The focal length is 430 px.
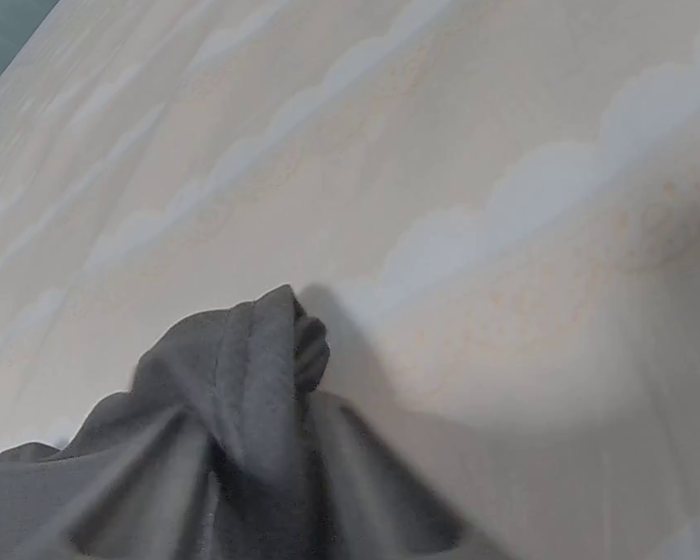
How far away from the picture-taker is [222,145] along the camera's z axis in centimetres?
15.4

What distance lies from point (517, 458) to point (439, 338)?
29 mm

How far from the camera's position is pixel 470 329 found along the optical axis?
9.2cm

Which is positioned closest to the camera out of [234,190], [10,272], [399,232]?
[399,232]

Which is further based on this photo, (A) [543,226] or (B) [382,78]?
(B) [382,78]

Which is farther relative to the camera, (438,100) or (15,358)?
(15,358)

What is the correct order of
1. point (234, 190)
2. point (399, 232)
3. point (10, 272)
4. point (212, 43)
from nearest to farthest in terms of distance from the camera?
1. point (399, 232)
2. point (234, 190)
3. point (212, 43)
4. point (10, 272)

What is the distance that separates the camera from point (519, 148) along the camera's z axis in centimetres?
9.6

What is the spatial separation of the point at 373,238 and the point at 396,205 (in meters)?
0.010

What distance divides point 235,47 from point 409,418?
0.171 metres

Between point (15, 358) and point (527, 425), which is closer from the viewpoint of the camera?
point (527, 425)

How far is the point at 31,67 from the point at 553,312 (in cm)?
87.2

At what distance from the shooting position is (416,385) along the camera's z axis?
0.310 feet

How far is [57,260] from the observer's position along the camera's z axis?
0.203 meters

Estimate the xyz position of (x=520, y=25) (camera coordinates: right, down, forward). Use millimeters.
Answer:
(50, -66, 102)

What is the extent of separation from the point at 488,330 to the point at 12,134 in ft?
1.975

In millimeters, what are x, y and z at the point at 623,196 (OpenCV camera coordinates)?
(57, -14, 82)

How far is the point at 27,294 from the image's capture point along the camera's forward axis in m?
0.213

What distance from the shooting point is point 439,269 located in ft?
0.324

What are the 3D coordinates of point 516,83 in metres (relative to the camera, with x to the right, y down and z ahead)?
(0.044, -0.047, 0.100)

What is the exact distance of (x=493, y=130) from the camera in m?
0.100

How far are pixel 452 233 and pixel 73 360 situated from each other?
163 mm

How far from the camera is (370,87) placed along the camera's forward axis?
125 millimetres
